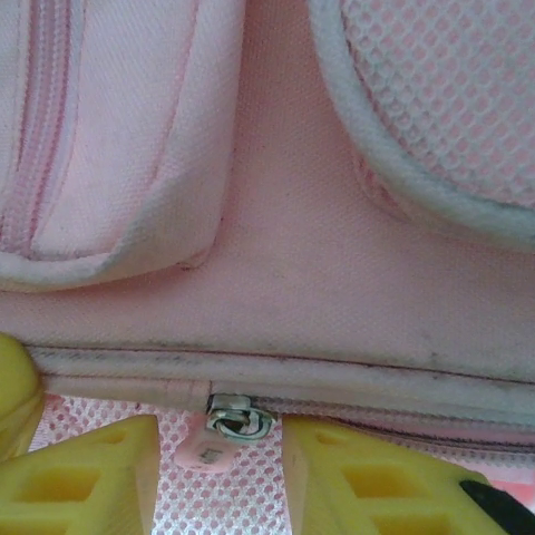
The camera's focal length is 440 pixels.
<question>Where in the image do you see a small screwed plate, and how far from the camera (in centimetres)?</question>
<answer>No small screwed plate in view.</answer>
